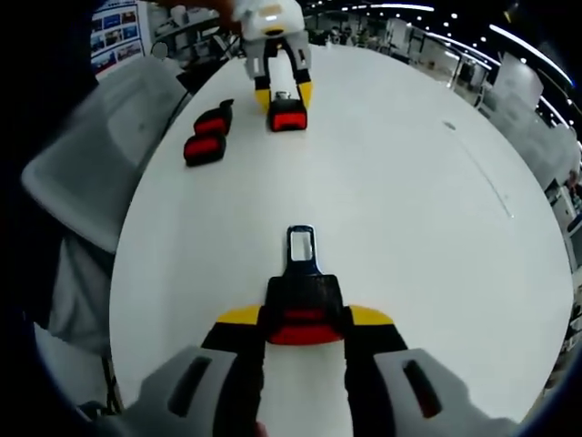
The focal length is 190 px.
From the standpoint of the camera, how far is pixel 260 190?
7.41 inches

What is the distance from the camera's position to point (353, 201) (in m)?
0.18

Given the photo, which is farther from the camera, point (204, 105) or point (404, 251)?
point (204, 105)

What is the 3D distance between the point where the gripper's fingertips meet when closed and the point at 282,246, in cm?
5.6

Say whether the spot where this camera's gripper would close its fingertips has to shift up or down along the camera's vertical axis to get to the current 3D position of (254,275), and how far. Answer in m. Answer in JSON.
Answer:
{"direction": "up", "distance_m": 0.021}

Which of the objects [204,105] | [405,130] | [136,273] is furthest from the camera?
[204,105]

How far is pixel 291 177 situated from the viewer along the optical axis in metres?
0.20

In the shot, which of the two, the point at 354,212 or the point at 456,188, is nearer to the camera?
the point at 354,212

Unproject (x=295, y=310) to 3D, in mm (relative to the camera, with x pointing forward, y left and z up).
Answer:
(104, 1, -51)

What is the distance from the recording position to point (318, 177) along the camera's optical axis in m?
0.20

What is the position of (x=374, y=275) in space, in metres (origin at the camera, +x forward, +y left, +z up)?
(0.144, -0.063, -0.042)

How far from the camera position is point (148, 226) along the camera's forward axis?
0.547 ft

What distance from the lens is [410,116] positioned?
0.30 metres

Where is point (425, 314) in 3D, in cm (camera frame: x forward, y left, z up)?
(12.3, -10.9, -7.7)

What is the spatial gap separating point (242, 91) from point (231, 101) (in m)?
0.07

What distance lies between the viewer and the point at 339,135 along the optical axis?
241 mm

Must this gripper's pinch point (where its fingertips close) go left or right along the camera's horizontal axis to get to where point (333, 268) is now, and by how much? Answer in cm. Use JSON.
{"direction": "right", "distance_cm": 2.5}

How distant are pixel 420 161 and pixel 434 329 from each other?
0.21 meters

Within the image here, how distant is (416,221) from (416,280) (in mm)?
63

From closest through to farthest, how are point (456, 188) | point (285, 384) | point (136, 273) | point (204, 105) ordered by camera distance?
point (285, 384), point (136, 273), point (456, 188), point (204, 105)

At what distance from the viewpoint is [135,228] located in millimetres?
166

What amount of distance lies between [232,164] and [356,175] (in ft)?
0.47

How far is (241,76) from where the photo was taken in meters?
0.43

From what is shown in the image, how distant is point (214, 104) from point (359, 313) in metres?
0.42

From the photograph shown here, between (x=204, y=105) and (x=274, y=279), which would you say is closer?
(x=274, y=279)

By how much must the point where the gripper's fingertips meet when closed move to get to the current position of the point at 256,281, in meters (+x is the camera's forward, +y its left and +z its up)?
(0.017, 0.035, 0.017)

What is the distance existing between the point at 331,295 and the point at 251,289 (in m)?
0.06
